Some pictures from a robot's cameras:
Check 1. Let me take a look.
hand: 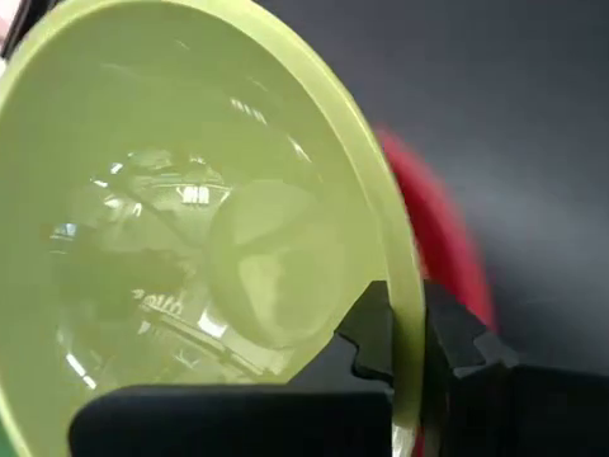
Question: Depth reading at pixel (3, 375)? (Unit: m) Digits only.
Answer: 0.167

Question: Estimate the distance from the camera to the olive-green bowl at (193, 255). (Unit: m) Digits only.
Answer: 0.176

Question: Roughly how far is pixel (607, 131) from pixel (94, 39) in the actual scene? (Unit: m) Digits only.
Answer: 0.301

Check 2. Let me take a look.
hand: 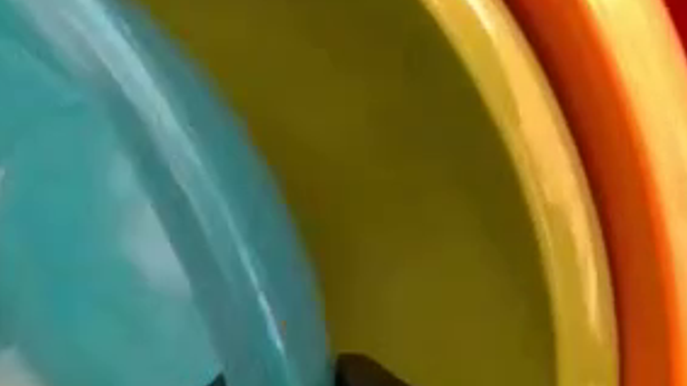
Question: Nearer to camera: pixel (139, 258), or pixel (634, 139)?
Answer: pixel (634, 139)

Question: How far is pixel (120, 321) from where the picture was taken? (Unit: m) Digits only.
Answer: 0.123

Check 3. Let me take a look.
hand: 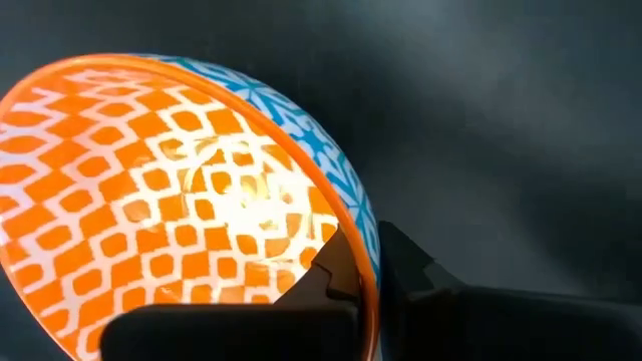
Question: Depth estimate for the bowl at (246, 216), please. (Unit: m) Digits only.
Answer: 0.146

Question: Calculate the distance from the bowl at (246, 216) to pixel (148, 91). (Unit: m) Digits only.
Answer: 0.063

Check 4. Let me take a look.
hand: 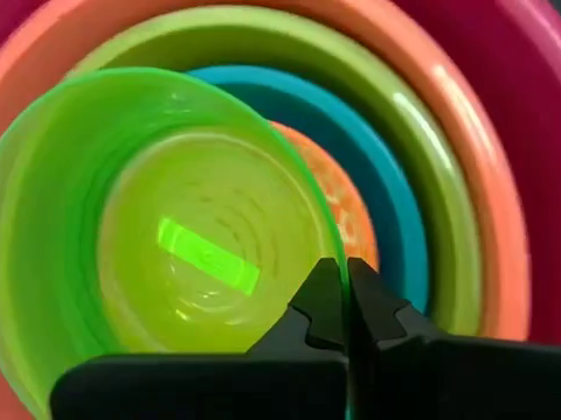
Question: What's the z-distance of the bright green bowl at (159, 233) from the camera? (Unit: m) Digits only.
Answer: 0.147

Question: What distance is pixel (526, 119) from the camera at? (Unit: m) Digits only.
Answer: 0.111

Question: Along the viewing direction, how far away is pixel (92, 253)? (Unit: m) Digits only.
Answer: 0.151

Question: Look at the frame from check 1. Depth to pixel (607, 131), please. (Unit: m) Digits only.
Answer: 0.263

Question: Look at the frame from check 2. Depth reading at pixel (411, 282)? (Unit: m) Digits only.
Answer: 0.120

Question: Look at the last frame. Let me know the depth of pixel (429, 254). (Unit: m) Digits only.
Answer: 0.126

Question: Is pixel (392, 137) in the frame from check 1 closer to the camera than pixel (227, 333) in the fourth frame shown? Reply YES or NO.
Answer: NO

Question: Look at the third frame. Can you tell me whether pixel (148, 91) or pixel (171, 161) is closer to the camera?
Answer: pixel (148, 91)

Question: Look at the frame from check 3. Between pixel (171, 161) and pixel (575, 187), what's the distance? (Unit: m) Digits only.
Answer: 0.172

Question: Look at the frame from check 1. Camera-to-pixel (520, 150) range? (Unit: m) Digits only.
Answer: 0.287

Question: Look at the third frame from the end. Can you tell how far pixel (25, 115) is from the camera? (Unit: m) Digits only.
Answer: 0.119

